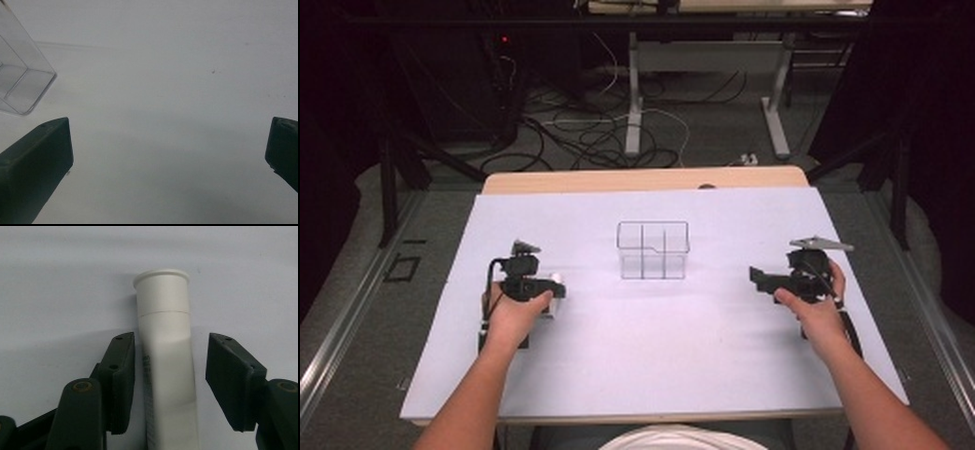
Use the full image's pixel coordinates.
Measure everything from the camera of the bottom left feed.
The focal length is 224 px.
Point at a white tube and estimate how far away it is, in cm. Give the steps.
Pixel: (167, 380)
Edge pixels: (143, 373), (194, 369)
Apparent size = sqrt((194 - 143)^2 + (373 - 369)^2) = 51 px
Physical size ≈ 2.2 cm
Depth = focal length * physical size / apparent size = 224 * 2.2 / 51 = 9.7 cm
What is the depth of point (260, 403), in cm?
7.5
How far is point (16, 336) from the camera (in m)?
0.10
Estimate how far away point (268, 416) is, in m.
0.07
